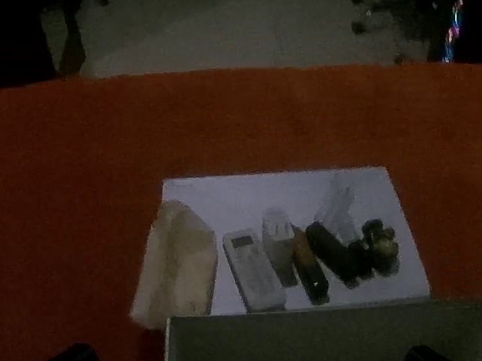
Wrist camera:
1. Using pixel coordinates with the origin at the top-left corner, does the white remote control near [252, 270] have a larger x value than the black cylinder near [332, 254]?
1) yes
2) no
2
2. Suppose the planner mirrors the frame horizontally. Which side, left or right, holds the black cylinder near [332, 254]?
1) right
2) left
2
